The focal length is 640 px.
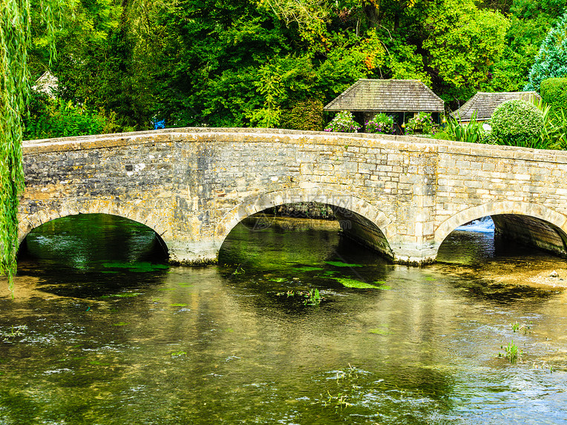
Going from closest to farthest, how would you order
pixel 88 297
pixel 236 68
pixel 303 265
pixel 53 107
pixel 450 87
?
pixel 88 297 < pixel 303 265 < pixel 53 107 < pixel 236 68 < pixel 450 87

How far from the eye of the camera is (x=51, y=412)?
824cm

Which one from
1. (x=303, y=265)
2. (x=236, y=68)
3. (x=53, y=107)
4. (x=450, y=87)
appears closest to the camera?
(x=303, y=265)

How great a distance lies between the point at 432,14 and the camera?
89.8ft

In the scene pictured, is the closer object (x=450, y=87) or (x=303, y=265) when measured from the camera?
(x=303, y=265)

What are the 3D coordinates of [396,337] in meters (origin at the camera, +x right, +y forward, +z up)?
(1.97, 11.19, -2.17)

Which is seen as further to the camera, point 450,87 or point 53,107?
point 450,87

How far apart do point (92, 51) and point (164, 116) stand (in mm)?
3975

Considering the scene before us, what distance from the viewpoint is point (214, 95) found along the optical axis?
939 inches

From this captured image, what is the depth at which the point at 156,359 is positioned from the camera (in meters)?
10.1

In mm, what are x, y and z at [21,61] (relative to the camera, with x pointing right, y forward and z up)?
(-3386, 8408, 1950)

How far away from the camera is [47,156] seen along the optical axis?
14.4 meters

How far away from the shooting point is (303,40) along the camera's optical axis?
25.1 meters

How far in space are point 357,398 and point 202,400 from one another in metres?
2.08

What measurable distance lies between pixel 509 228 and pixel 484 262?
11.1 ft

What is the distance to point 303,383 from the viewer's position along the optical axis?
9231 millimetres

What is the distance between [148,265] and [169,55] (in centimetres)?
1172

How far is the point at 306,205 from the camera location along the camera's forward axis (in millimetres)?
22770

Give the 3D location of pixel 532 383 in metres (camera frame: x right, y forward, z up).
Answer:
(3.58, 9.20, -2.46)

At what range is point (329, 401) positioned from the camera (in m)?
8.60

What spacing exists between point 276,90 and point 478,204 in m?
9.96

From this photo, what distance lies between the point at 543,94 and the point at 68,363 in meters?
17.7

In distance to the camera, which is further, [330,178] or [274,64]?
[274,64]
